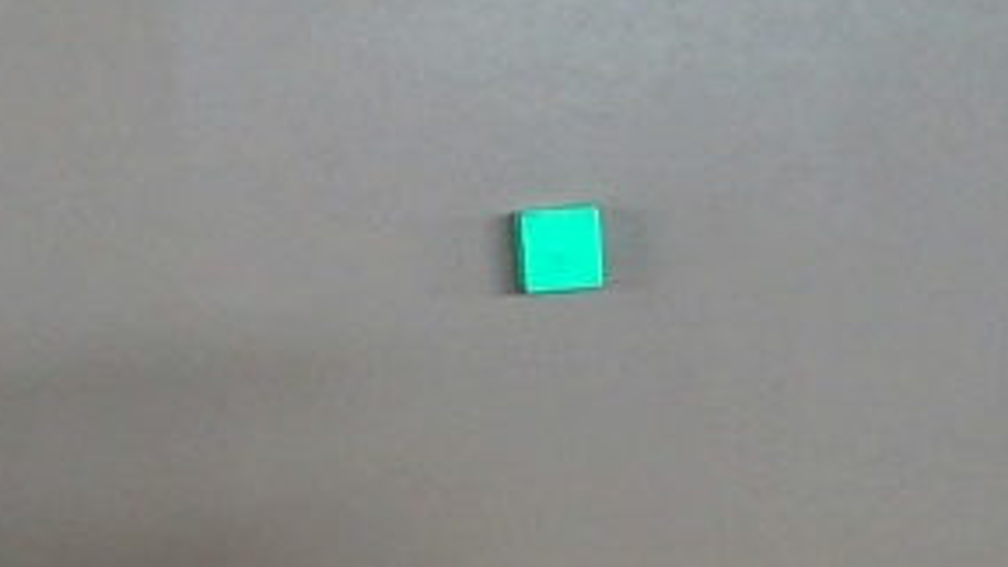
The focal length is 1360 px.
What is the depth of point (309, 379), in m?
0.656
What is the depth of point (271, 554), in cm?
67.4
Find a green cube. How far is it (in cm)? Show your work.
Location: (558, 239)
Edges: (516, 250), (603, 250)
Apparent size = 603 − 516 = 87 px
True size ≈ 3.9 cm
Distance from the camera = focal length × true size / apparent size = 1360 × 3.9 / 87 = 61.0 cm
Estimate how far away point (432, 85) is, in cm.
62.7
